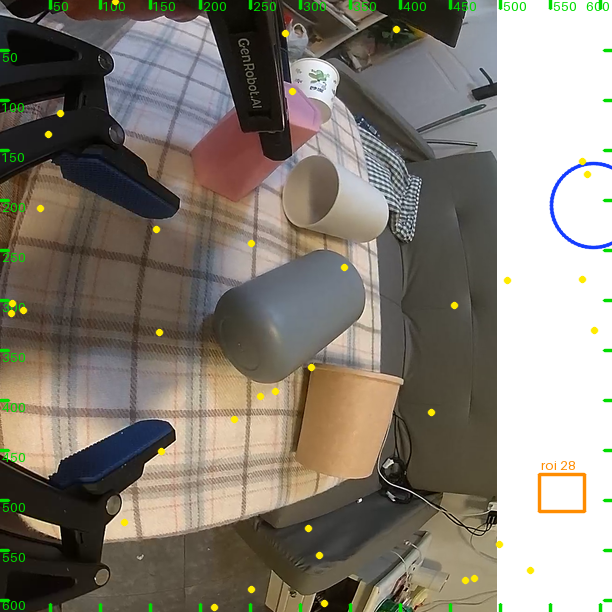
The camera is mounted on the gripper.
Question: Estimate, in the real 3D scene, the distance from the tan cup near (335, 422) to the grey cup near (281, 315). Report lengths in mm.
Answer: 100

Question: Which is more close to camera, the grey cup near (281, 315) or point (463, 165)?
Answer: grey cup near (281, 315)

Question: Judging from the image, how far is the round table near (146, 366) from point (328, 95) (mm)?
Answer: 349

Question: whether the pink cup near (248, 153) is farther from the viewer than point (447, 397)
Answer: No

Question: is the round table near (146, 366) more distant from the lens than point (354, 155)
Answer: No

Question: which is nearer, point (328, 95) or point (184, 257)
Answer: point (184, 257)

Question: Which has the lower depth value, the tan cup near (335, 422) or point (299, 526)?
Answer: tan cup near (335, 422)

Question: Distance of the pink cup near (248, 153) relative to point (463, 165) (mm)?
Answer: 1047

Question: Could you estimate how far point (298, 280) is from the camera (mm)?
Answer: 191

